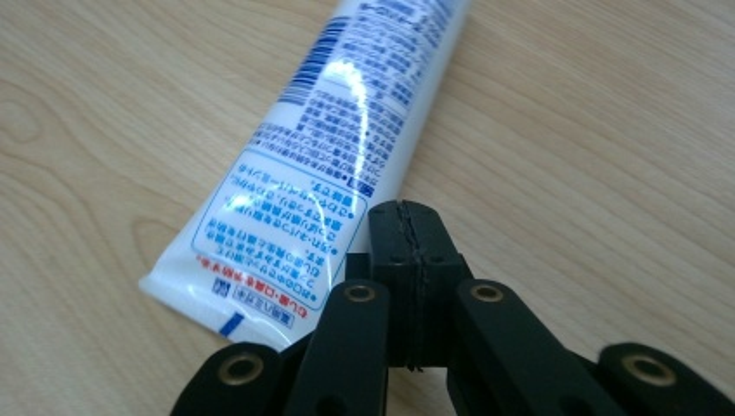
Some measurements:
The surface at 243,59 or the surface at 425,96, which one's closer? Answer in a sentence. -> The surface at 425,96 is closer to the camera.
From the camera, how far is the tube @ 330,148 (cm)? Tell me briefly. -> Somewhere near 10.5 cm.
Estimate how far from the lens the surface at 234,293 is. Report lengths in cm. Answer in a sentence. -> It's about 10.1 cm away.
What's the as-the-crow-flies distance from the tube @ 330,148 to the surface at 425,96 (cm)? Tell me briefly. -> Just about 3.4 cm.
